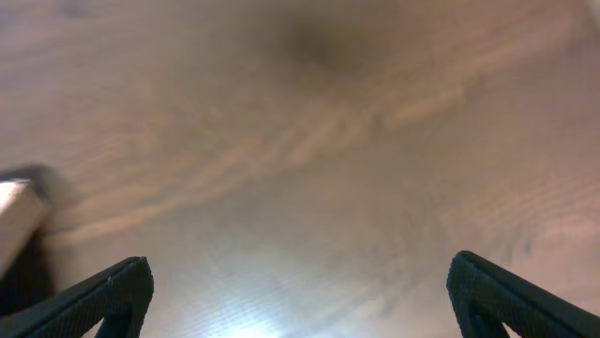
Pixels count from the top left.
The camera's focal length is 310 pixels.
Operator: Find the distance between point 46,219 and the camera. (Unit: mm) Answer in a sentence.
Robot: Point 46,219 has a depth from the camera of 320 mm.
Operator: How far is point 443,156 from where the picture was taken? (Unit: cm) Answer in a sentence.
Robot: The z-distance from the camera to point 443,156 is 32.4 cm.
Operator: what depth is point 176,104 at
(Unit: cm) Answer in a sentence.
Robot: The range from the camera to point 176,104 is 33.2 cm.
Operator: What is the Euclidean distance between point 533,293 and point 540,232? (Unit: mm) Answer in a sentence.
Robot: The direct distance between point 533,293 and point 540,232 works out to 322 mm.
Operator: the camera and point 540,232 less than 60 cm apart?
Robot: yes
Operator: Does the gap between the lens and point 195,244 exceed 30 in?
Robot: no
